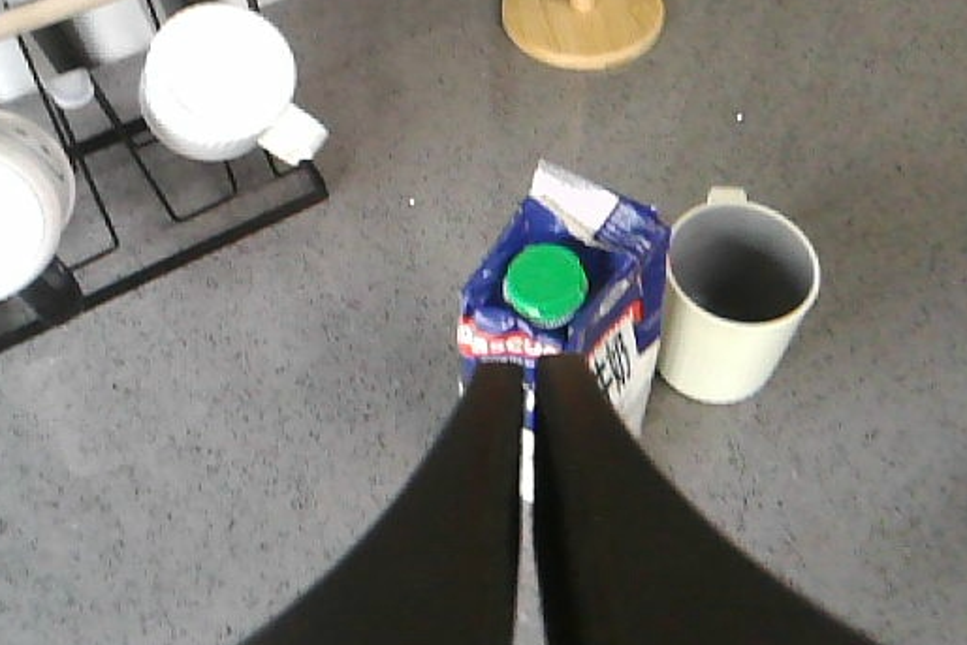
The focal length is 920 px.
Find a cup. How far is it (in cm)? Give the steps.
Location: (744, 269)
Endpoints: (672, 385), (776, 210)
Apparent span = sqrt((776 - 672)^2 + (385 - 210)^2) = 204 px
True span: about 11.7 cm
Depth = focal length * true span / apparent span = 920 * 11.7 / 204 = 52.8 cm
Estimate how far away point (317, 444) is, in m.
0.521
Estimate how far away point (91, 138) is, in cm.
63.6
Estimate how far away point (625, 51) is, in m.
0.704
